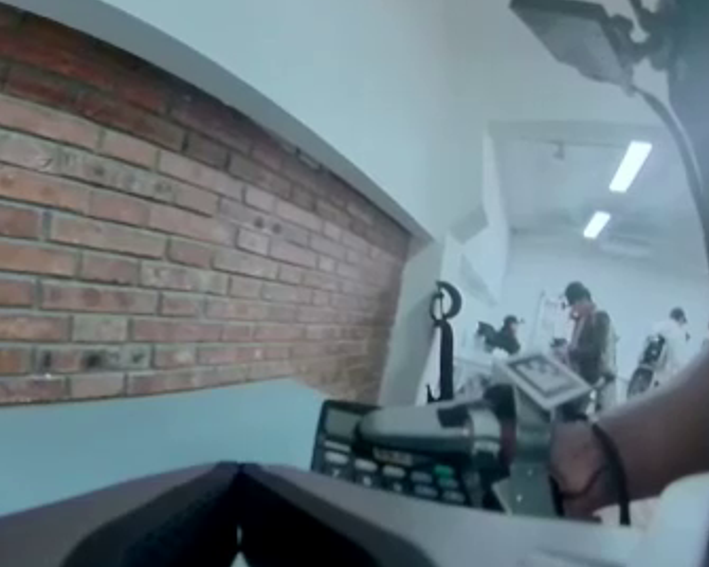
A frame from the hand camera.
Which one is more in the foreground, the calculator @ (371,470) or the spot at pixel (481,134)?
the calculator @ (371,470)
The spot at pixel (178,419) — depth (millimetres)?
around 504 millimetres
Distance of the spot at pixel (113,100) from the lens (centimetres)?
around 41.7 centimetres
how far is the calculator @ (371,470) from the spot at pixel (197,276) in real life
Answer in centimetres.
around 55.9 centimetres
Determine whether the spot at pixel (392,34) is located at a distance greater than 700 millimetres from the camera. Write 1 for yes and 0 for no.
1
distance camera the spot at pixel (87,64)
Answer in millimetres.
around 364 millimetres
